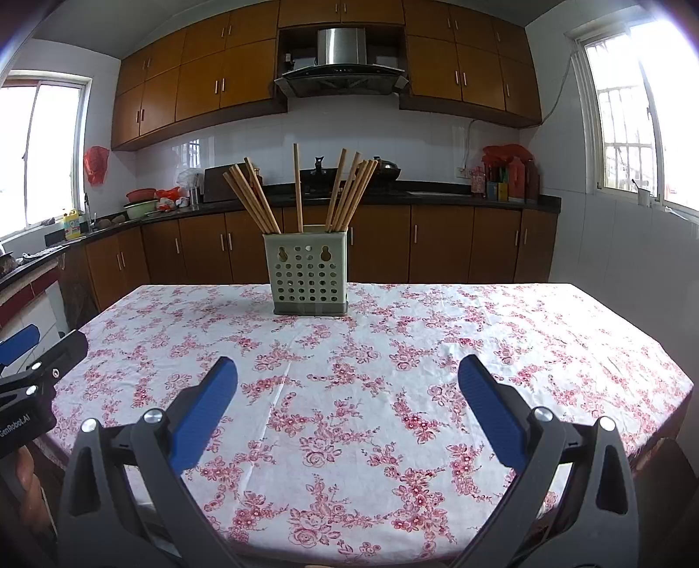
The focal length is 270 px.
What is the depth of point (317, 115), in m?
1.79
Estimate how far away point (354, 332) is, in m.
0.40
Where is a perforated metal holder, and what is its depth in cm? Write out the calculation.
Pixel: (306, 265)
Edges: (269, 271), (346, 270)
Span in the image = sqrt((346 - 269)^2 + (271 - 270)^2) = 77 px
Physical span: about 12.9 cm
Distance = focal length * physical span / span in the image = 270 * 12.9 / 77 = 45.2 cm
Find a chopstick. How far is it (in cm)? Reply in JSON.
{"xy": [328, 219], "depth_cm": 38.4}
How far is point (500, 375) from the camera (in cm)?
28.8
